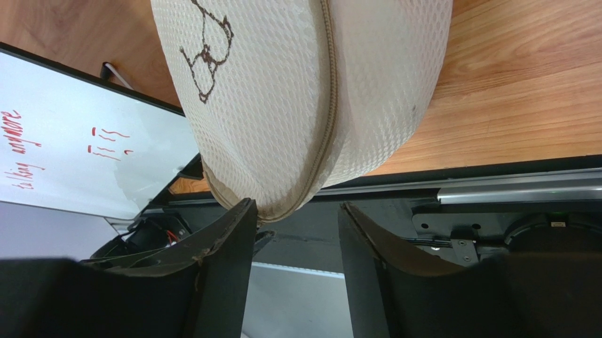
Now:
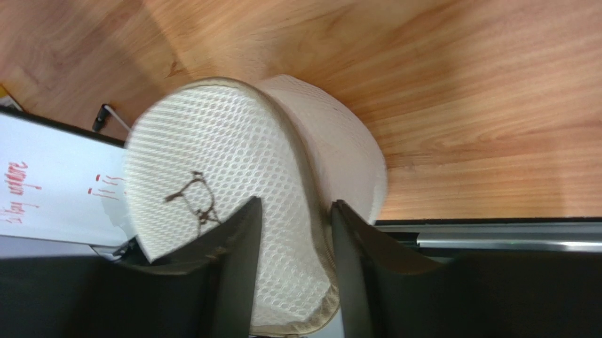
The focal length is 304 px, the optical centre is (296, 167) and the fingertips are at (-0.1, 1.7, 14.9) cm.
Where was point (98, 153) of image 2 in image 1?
[87, 98]
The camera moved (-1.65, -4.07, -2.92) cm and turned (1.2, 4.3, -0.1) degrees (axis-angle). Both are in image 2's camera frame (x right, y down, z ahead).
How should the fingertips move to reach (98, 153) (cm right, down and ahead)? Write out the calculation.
Match in image 1: (87, 98)
Lens distortion: small
Without the rotation = (87, 98) rotated by (-1.2, -4.3, 0.1) degrees = (53, 101)
Parallax in y = 101 - 153 = -52 px
Pixels from centre = 101 - 167 = -66 px
Depth = (focal length * move down - pixels from centre * move ahead) / parallax = (304 * (-4.07) - (-66) * (-2.92)) / (-52) = (-1237.28 - 192.72) / (-52) = -1430 / (-52) = 27.5 cm
Right of the camera: about -18.2 cm
Down from the camera: about -1.3 cm
From the fingertips = (right, down, depth) - fingertips = (-18.2, -1.3, 27.5) - (-0.1, 1.7, 14.9) = (-18.1, -3.0, 12.6) cm
Would the fingertips close on that exact spot? no
